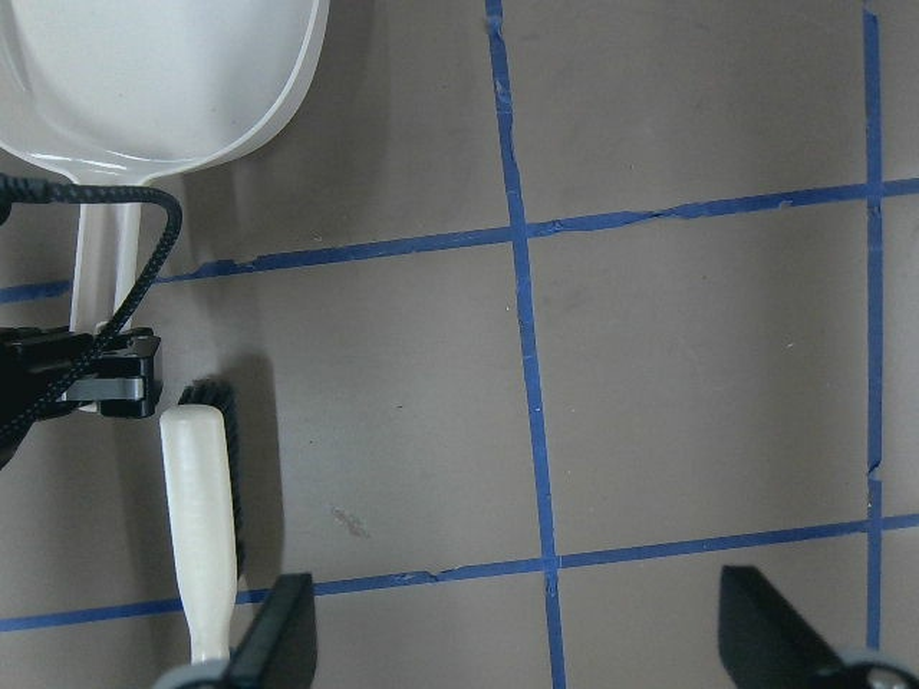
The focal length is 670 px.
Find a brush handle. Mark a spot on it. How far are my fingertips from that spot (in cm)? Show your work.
Where the fingertips would meet: pixel (511, 584), depth ≈ 16.0 cm
Brush handle: pixel (196, 465), depth ≈ 40.9 cm
Ahead = object depth - fingertip depth = 40.9 - 16.0 = 24.9 cm
Right of the fingertips ≈ -17.5 cm
Down from the fingertips ≈ 1.7 cm
Straight-line distance = sqrt(ahead^2 + right^2 + down^2) = sqrt(24.9^2 + (-17.5)^2 + 1.7^2) = 30.5 cm
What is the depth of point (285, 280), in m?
0.448
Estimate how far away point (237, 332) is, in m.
0.454
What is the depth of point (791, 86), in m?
0.428
